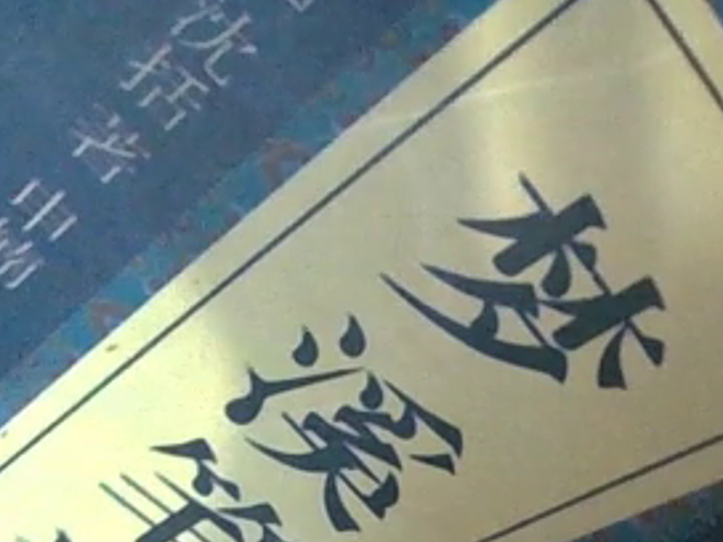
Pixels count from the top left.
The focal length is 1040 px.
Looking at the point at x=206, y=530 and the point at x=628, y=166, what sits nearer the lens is the point at x=628, y=166.
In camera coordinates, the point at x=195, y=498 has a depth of 8.4 cm.
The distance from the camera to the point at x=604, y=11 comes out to 5.7 cm.
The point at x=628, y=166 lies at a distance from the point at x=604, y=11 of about 0.9 cm.
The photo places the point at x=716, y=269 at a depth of 5.9 cm.
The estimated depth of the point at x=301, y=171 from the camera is 6.8 cm.
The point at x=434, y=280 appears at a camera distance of 6.7 cm.
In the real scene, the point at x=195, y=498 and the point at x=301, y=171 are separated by 3.0 cm, point to point.
